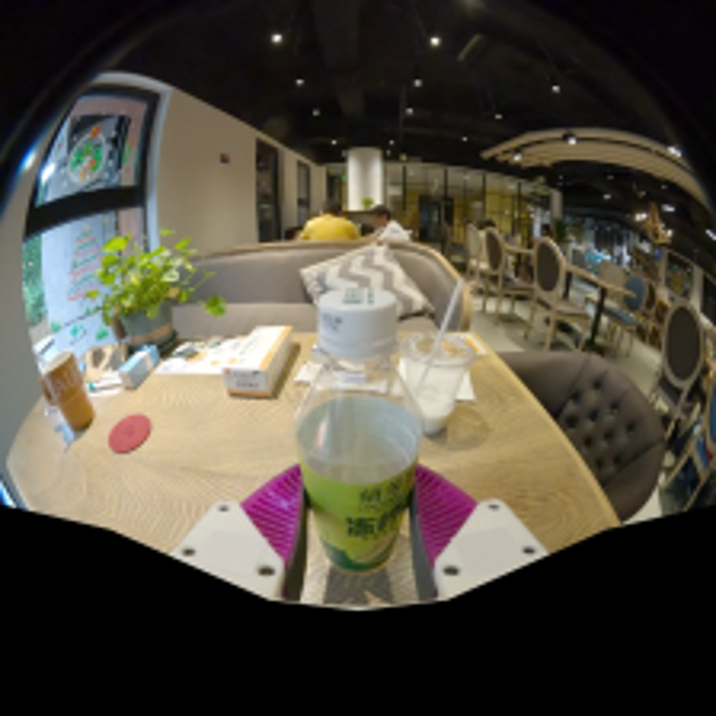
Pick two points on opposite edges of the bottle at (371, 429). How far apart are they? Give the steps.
Physical span ~ 4.5 cm
Edge pixels: (295, 429), (420, 429)
Span in pixels = 420 - 295 = 125 px
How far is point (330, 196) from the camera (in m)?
5.512
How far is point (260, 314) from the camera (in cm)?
127.4
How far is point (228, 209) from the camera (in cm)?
233.1
